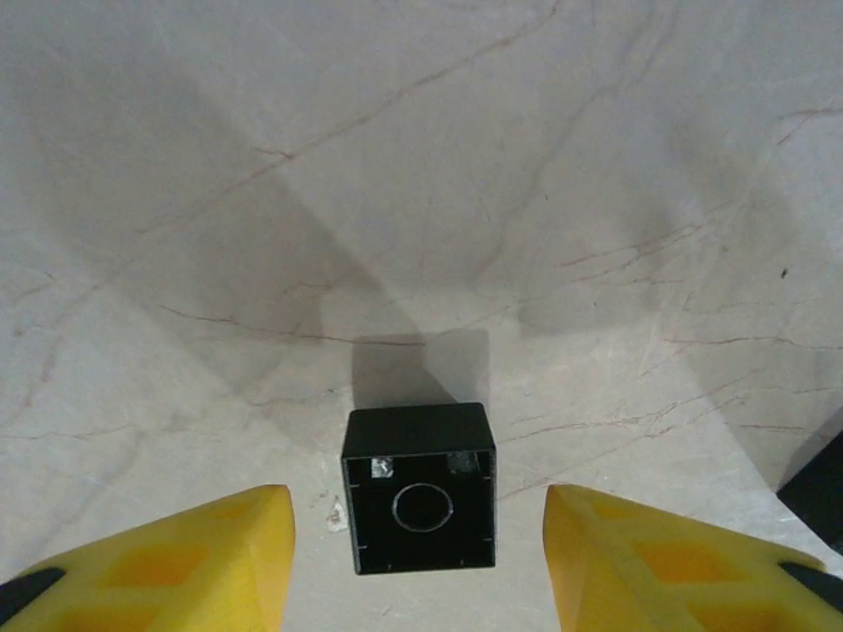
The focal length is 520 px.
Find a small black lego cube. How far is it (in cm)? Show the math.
Pixel: (416, 461)
Endpoints: (415, 407), (424, 569)
Size in pixels = √((424 − 415)² + (569 − 407)²) = 162 px
True size ≈ 3.5 cm
Depth = focal length × true size / size in pixels = 520 × 3.5 / 162 = 11.2 cm
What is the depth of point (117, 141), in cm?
10.6
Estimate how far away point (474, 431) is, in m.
0.113
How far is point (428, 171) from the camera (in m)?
0.109
